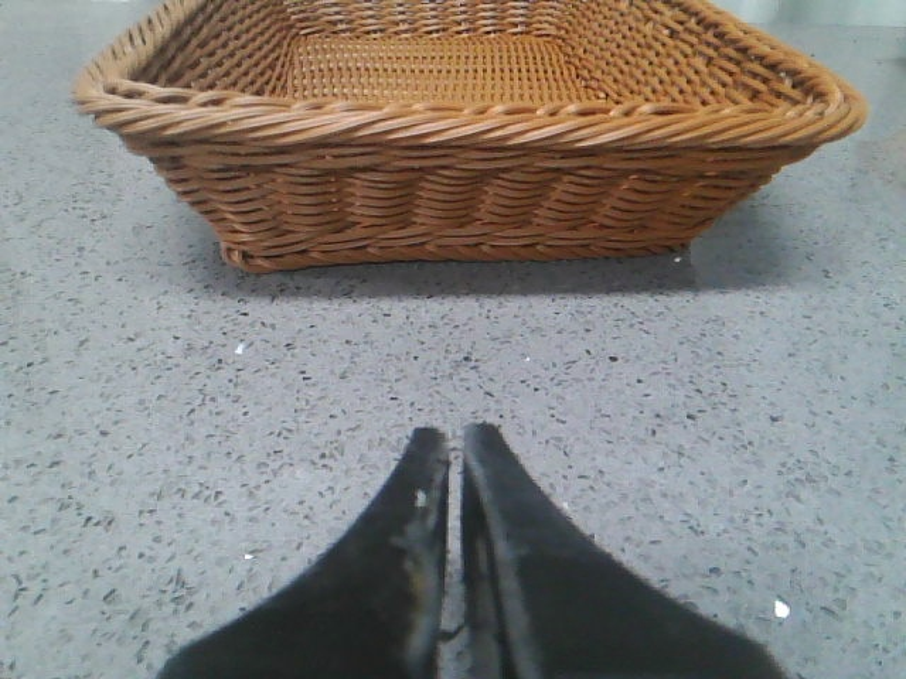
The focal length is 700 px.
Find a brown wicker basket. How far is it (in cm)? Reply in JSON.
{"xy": [467, 186], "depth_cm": 21.4}
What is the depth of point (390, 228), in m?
0.23
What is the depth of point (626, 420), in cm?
19.1
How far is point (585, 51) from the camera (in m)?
0.41
